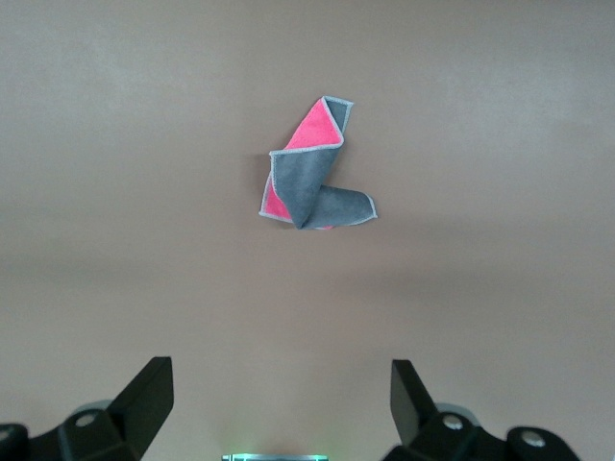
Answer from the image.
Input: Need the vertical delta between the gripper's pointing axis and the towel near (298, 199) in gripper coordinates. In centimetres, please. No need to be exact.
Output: 6 up
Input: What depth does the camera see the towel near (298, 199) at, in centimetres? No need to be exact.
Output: 51
